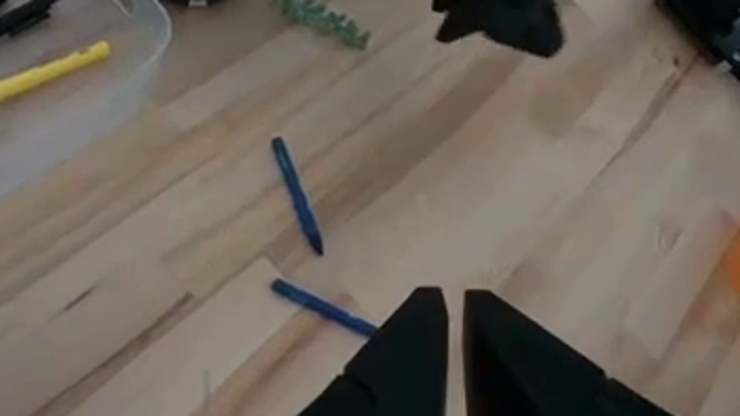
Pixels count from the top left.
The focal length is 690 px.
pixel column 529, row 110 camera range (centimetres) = 59.3
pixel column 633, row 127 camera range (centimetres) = 63.6
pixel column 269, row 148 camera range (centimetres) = 48.2
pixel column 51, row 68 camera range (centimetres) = 43.4
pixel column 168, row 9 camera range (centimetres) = 49.2
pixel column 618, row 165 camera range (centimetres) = 60.9
